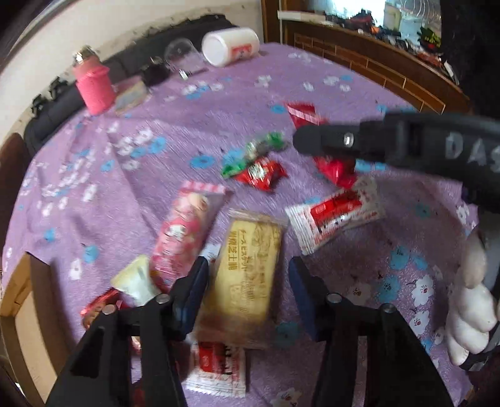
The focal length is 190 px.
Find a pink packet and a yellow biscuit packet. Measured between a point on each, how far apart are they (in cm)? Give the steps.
Pink packet: at (197, 205), depth ~ 13.7 cm
Yellow biscuit packet: at (233, 312), depth ~ 9.7 cm
Offset in the image plane ~ 6.8 cm
Depth offset = 13.7 - 9.7 = 4.0 cm
Total distance = sqrt(offset in the image plane**2 + depth offset**2) = sqrt(6.8**2 + 4.0**2) = 7.9 cm
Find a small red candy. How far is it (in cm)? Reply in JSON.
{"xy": [264, 171], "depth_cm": 14.8}
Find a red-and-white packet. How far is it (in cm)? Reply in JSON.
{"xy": [355, 207], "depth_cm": 12.0}
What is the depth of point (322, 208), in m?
0.129
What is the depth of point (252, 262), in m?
0.111
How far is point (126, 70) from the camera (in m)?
0.785
